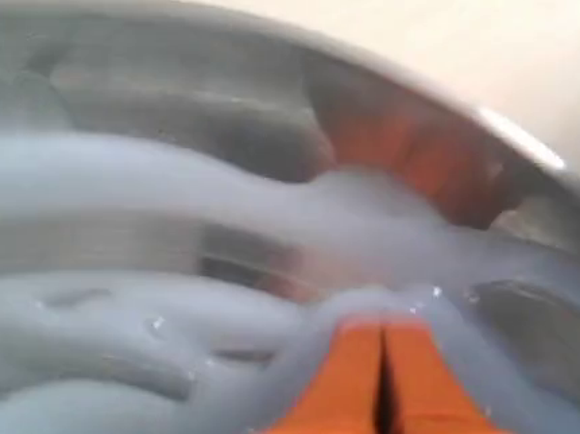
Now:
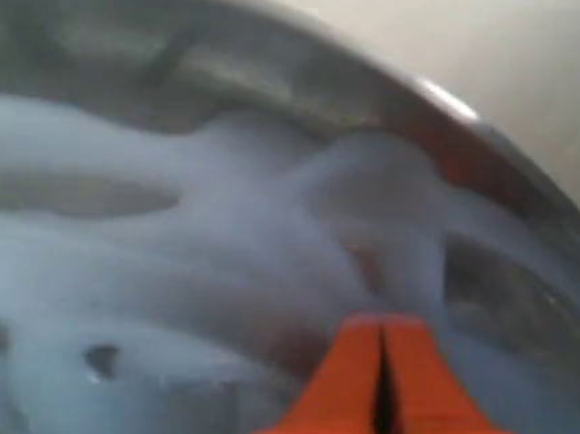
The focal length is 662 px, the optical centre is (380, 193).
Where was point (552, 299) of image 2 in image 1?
out of view
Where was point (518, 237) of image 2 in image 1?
out of view
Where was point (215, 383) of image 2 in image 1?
hidden
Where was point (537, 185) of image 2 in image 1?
out of view
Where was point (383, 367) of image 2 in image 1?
on the gripper
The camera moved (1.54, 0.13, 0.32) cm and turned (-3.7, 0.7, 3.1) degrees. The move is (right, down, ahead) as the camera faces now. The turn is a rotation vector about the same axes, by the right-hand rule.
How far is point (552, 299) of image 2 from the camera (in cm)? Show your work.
Match in image 1: out of view, so can't triangulate
Depth ≈ 12.4 cm
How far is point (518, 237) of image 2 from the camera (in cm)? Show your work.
Match in image 1: out of view, so can't triangulate
Depth ≈ 12.1 cm
